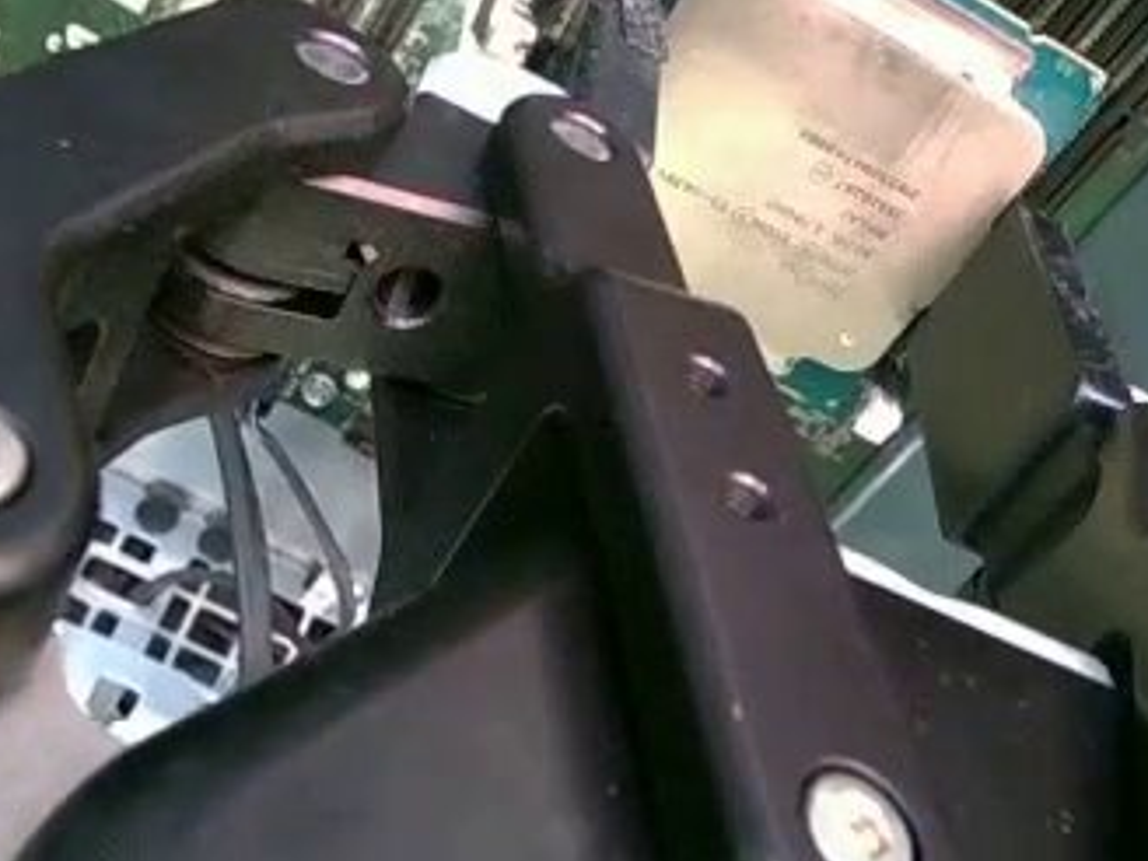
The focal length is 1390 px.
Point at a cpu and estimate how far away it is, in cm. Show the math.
Location: (841, 145)
Opposite edges: (667, 49), (975, 244)
Apparent span = sqrt((975 - 667)^2 + (244 - 49)^2) = 365 px
Physical span ≈ 4.1 cm
Distance from the camera = focal length * physical span / apparent span = 1390 * 4.1 / 365 = 15.6 cm
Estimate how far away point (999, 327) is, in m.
0.147
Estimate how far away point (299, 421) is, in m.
0.319
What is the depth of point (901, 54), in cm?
14.4
